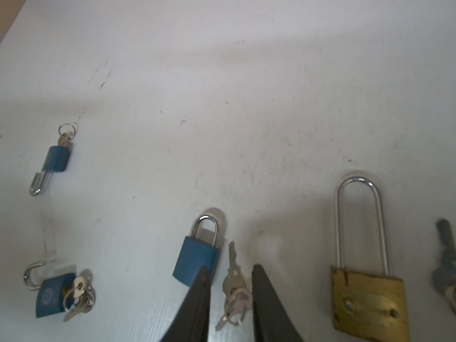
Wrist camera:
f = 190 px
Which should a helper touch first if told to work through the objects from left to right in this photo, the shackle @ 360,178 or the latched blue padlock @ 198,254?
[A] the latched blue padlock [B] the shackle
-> A
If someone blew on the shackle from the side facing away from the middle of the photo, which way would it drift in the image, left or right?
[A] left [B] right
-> A
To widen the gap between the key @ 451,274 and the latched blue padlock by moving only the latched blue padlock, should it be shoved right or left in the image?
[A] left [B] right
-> A
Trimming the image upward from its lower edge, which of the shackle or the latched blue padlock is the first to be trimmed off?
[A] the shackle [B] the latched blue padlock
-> B
